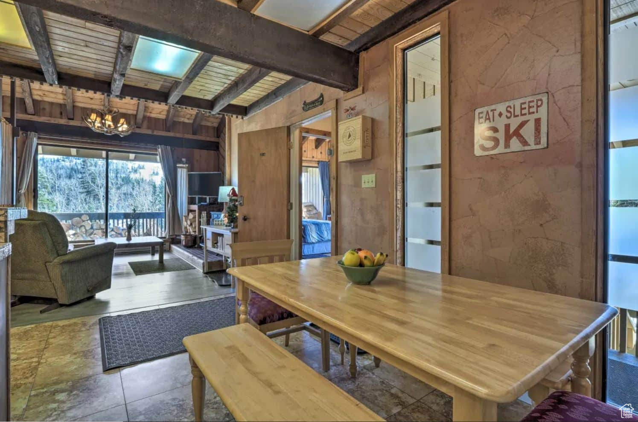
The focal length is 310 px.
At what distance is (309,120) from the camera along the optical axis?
147 inches

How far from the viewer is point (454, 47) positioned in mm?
2160

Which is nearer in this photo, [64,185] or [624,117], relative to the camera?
[624,117]

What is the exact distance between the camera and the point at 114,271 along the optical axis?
5.11 metres

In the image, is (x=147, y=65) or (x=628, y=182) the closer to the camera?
(x=628, y=182)

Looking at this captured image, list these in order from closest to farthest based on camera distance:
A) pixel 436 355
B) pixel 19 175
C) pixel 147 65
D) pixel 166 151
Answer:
pixel 436 355, pixel 147 65, pixel 19 175, pixel 166 151

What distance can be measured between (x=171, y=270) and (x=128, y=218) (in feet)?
9.70

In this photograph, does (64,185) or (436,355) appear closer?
(436,355)

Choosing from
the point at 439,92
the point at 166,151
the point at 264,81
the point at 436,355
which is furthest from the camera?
the point at 166,151

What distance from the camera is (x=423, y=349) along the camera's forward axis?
832 millimetres

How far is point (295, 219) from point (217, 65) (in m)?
2.02

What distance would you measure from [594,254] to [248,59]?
2409mm

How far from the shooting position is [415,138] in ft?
8.18

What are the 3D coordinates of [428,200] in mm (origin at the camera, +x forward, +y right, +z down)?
(2400, 837, -77)

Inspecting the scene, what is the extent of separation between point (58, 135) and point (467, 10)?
7.37m

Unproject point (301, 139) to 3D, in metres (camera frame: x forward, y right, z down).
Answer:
(4.06, -0.23, -0.93)

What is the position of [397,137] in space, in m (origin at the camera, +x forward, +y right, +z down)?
(2.57, 0.64, -0.61)

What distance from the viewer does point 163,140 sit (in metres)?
7.36

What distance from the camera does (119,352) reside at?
2328 millimetres

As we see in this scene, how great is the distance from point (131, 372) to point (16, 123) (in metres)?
6.29

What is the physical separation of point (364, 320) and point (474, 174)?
4.80ft

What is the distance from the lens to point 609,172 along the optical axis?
1575 mm

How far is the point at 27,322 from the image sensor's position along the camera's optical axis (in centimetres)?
289
